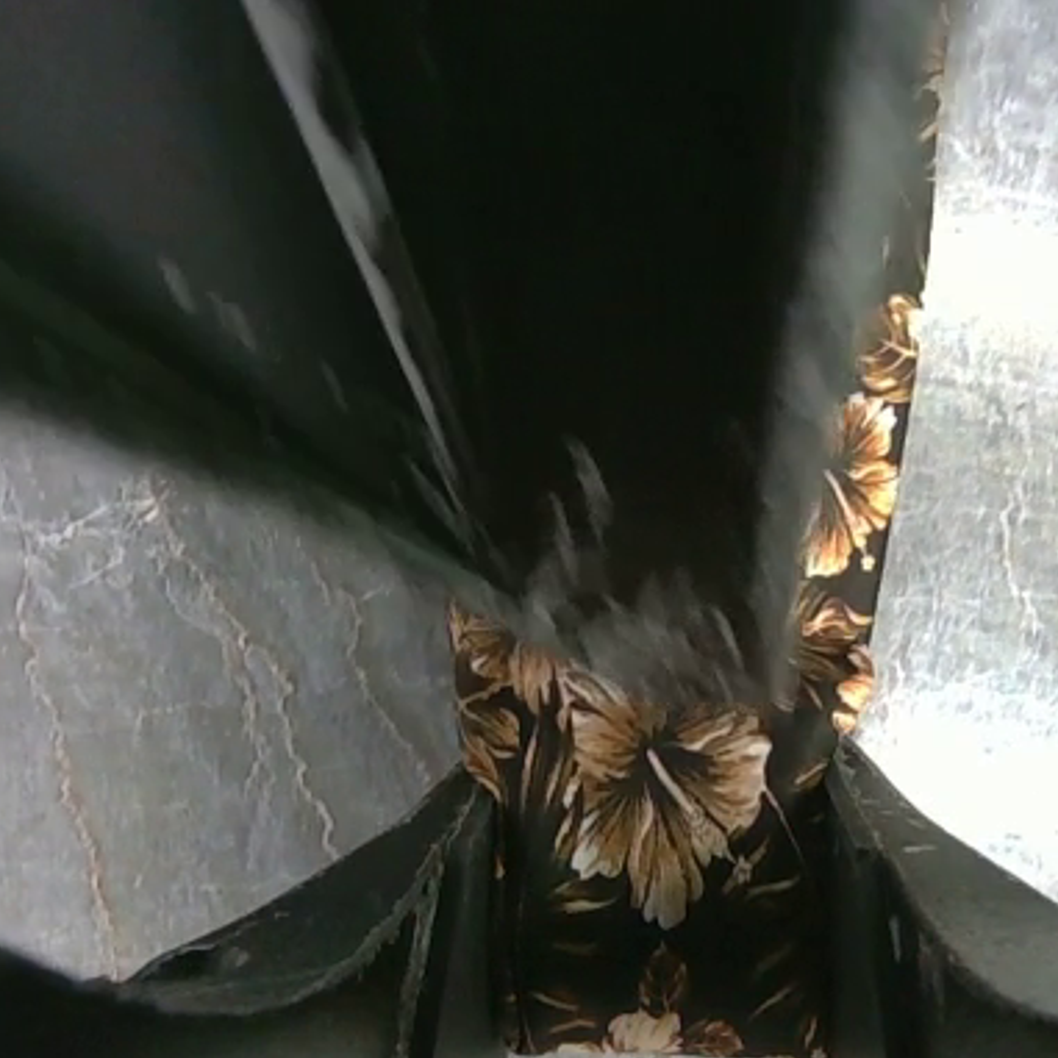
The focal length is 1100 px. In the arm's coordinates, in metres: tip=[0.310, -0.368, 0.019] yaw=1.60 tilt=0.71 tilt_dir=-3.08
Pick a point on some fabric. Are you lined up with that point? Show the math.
Fabric: pixel (662, 842)
Where the gripper would land, going straight down: (670, 753)
Gap right in the image ≈ 0.000 m
Gap up in the image ≈ 0.001 m
Image right, in the arm's axes = (cos(yaw), sin(yaw)) = (cos(1.60), sin(1.60)) = (-0.029, 1.000)
Image up, in the arm's axes = (-sin(yaw), cos(yaw)) = (-1.000, -0.029)
Move = gap right · image right + gap up · image up = 0.000 · (-0.029, 1.000) + 0.001 · (-1.000, -0.029) = (-0.001, 0.000) m
Target = tip + move = (0.310, -0.368) + (-0.001, 0.000) = (0.309, -0.368) m
Distance to move = √((-0.001)² + 0.000²) = 0.001 m
Lined up (within 0.02 m)? 0.001 < 0.02, so yes
